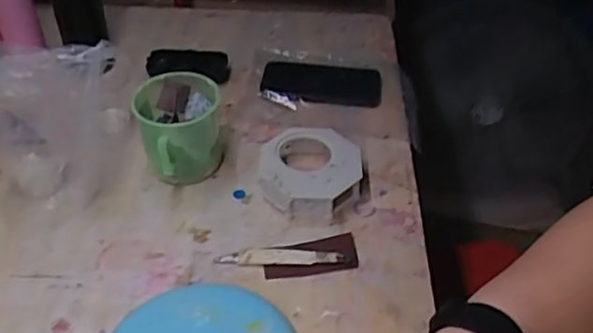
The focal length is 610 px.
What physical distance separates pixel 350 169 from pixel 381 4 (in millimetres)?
608

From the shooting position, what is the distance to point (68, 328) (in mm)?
600

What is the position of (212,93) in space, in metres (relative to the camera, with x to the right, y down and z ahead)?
(-0.102, -0.089, 0.748)

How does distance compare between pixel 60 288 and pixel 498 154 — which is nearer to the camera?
pixel 60 288

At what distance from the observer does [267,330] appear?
58.5 centimetres

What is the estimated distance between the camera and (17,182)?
71.7cm

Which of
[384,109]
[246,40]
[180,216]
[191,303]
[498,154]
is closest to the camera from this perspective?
[191,303]

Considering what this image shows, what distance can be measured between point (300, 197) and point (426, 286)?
0.548ft

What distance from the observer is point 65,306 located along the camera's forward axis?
2.031 ft

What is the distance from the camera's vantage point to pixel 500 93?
1731 mm

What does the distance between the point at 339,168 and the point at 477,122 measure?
1.099 m

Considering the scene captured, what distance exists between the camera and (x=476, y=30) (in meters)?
1.784

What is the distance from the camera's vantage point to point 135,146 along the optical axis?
81.4 cm

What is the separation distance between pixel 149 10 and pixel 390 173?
0.564m

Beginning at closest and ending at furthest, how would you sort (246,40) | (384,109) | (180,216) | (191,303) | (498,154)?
(191,303), (180,216), (384,109), (246,40), (498,154)

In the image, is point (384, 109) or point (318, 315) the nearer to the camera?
point (318, 315)

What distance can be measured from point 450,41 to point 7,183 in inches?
54.02

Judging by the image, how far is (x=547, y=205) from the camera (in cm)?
189.0

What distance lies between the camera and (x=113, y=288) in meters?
0.630

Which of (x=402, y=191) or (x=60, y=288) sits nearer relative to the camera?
(x=60, y=288)

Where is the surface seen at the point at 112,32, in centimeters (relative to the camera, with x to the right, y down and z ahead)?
(-31.1, -22.7, 104.0)

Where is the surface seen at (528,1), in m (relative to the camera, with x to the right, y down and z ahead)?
(0.675, -0.479, 1.785)

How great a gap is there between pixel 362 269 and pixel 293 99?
0.313 meters
